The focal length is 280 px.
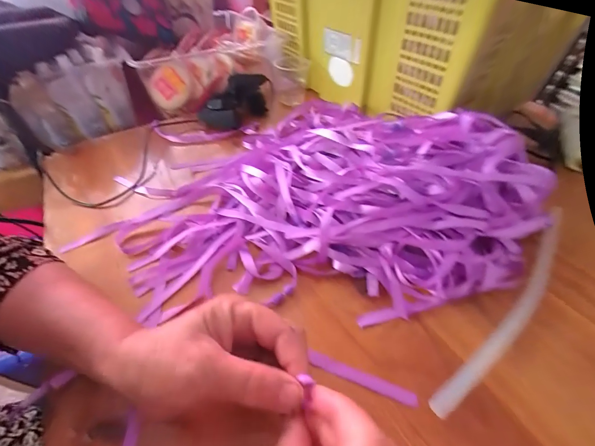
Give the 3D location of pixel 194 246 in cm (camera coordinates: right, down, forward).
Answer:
(-11.5, 2.6, 31.6)

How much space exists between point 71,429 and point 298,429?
0.19 m

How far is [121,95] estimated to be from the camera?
52.4 centimetres

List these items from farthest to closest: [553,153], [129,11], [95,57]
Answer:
1. [129,11]
2. [95,57]
3. [553,153]

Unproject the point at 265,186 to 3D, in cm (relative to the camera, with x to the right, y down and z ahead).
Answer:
(-3.8, -4.3, 33.1)

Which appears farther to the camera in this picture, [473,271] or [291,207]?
[291,207]

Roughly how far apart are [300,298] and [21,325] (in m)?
0.22

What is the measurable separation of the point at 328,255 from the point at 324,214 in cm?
4.4

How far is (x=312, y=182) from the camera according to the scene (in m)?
0.34

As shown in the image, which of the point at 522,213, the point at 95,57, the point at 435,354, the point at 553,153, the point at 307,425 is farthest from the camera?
the point at 95,57

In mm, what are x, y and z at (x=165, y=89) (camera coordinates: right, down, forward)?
(-250, -253, 534)

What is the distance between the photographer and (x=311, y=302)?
0.27m

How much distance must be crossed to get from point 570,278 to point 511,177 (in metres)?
0.13

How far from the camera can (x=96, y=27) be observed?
0.56m

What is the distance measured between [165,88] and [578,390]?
681mm

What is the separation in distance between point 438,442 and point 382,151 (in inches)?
10.22

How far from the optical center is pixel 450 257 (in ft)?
0.83

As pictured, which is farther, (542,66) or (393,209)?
(542,66)

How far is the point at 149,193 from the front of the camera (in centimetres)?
38.2

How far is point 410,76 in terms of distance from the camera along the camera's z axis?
396mm

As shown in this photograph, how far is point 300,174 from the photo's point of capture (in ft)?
1.18

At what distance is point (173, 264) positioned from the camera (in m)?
0.30

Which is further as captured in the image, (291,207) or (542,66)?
(542,66)
